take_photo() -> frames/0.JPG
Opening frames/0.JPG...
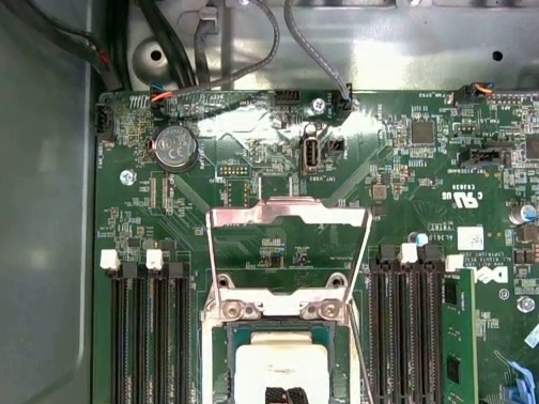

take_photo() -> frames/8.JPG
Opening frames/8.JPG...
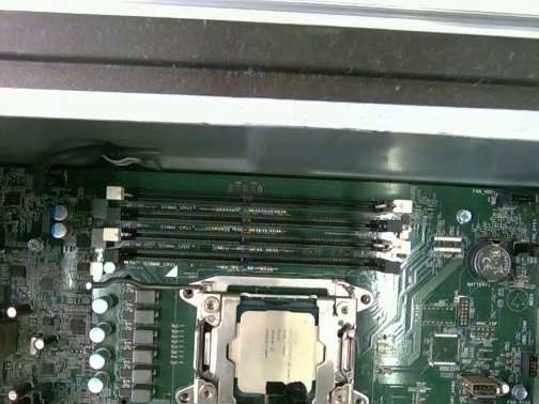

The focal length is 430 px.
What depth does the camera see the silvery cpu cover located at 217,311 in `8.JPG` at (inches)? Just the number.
8.5
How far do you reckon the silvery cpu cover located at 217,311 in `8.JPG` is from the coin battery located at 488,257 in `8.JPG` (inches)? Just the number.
5.7
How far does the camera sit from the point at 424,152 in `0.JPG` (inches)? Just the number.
8.5
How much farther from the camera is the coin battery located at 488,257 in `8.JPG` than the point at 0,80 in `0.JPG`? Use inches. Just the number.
3.5
